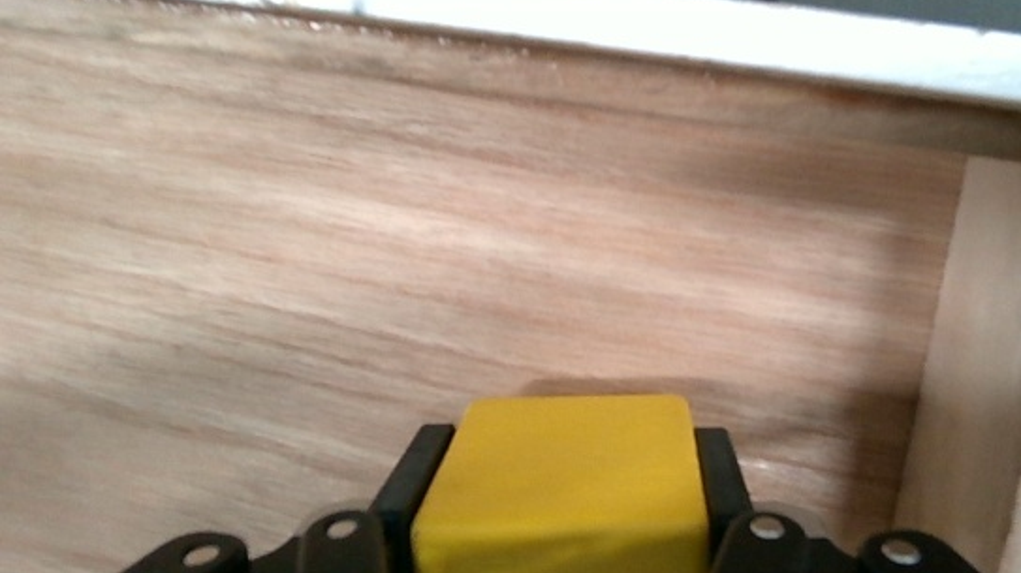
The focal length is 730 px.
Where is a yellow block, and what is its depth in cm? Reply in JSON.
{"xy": [561, 523], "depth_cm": 11.7}
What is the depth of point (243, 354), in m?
0.183
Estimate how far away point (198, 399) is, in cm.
18.6
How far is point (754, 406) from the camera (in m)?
0.177
